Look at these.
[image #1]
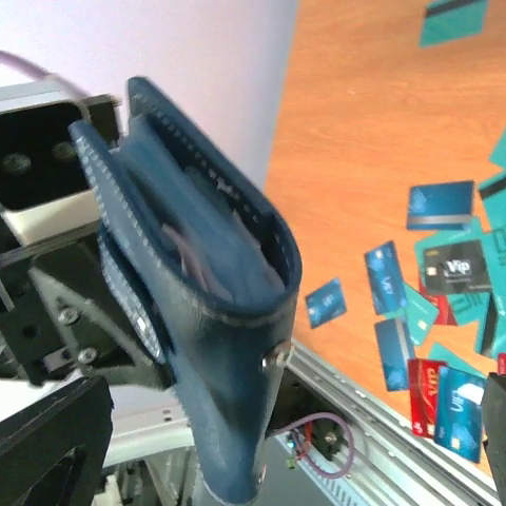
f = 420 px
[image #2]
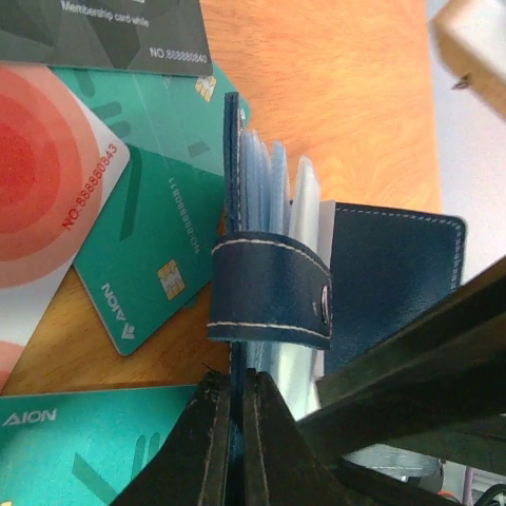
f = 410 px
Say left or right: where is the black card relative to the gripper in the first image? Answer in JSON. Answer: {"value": "right"}
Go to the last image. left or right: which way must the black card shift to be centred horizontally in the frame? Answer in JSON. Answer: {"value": "right"}
